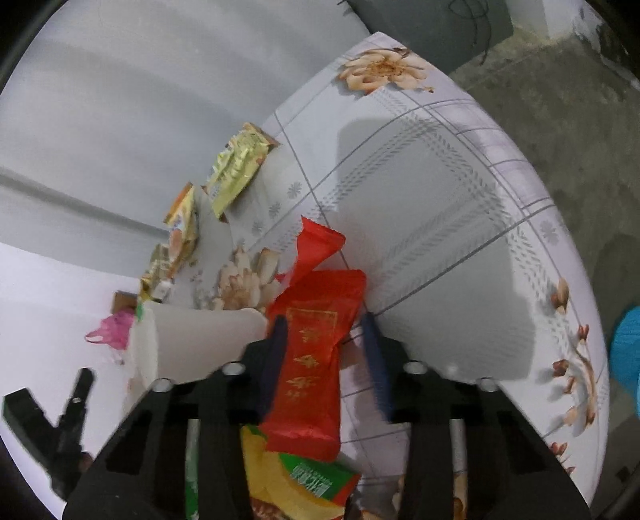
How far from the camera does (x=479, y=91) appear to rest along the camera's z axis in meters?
0.511

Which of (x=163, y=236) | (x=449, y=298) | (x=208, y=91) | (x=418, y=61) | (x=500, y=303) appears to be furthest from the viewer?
(x=163, y=236)

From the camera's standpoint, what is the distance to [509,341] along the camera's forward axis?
0.094 m

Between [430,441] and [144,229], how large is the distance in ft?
4.435

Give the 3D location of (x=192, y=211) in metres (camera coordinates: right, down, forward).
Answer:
(-0.199, -0.077, 0.324)

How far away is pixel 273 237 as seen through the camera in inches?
8.92

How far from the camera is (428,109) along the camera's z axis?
0.460 feet

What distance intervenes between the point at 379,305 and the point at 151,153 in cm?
95.5

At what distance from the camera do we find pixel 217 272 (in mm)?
284

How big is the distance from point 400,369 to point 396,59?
0.236m

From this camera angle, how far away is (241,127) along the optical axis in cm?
75.3

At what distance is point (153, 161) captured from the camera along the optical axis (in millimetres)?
703

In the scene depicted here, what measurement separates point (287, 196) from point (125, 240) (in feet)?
3.968

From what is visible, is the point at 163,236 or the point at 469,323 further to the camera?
the point at 163,236

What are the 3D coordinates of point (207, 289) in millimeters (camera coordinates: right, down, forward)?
(-156, 36, 297)

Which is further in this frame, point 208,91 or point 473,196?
point 208,91

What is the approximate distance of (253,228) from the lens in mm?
248
